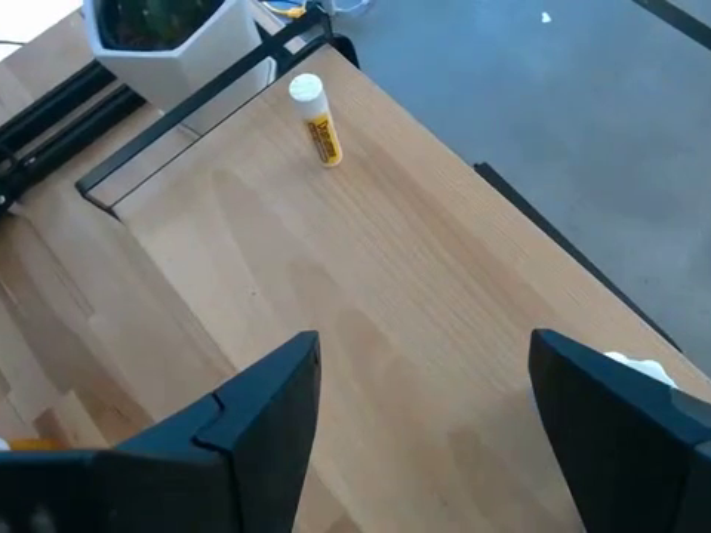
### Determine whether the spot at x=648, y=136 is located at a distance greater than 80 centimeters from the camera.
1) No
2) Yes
2

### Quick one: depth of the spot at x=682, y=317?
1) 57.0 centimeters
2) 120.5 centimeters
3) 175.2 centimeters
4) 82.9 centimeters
2

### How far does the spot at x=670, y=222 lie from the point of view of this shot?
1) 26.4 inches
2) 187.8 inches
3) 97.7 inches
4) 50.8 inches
4

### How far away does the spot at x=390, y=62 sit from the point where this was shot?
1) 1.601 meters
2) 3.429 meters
1

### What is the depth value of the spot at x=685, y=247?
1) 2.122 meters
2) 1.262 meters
2

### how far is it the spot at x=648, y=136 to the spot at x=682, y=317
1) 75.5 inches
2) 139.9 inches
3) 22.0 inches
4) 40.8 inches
3

